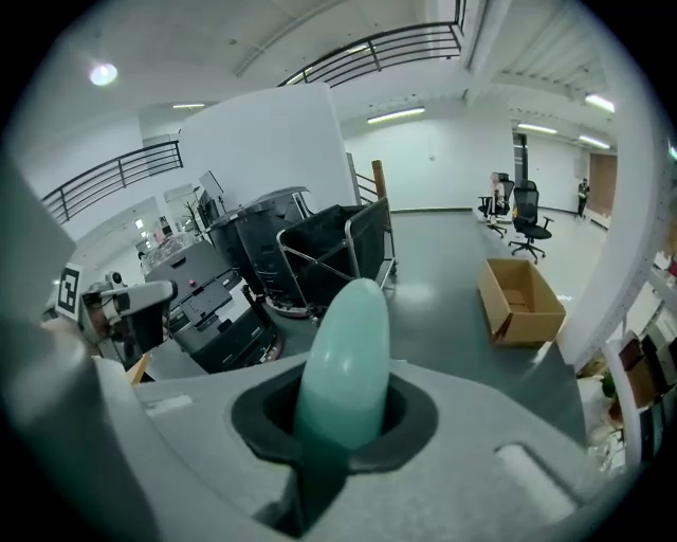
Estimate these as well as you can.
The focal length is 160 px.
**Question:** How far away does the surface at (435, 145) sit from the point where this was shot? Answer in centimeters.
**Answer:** 262.8

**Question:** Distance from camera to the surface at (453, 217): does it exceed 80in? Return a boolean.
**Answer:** True

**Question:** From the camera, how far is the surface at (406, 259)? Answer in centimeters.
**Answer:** 185.5

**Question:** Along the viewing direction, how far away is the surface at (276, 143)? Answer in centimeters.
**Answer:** 138.0

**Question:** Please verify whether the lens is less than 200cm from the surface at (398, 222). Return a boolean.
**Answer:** False

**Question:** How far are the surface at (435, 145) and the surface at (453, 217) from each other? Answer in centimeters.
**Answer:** 164.8

